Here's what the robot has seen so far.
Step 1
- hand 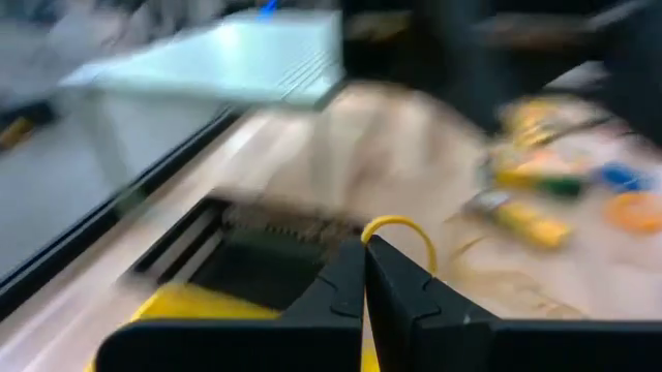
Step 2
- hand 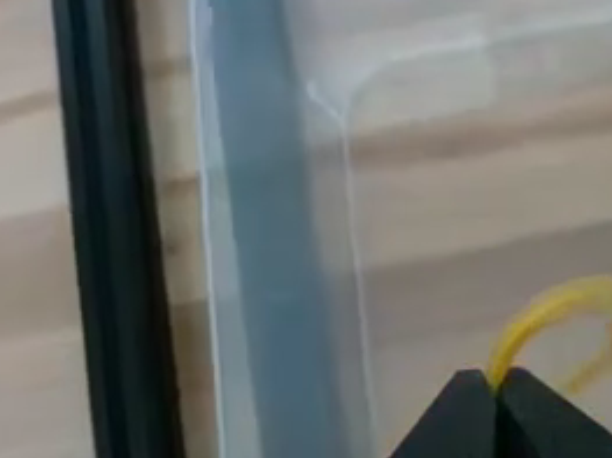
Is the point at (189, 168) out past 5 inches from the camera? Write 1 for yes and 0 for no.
1
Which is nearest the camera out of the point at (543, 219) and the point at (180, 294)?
the point at (543, 219)
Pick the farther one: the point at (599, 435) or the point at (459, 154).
the point at (459, 154)
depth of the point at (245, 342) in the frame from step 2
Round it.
approximately 10 inches
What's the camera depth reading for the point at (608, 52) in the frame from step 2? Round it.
approximately 9 inches
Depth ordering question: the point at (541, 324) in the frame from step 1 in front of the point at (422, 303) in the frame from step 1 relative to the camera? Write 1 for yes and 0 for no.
1
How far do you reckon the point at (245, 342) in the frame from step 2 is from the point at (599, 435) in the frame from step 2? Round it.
approximately 7 inches
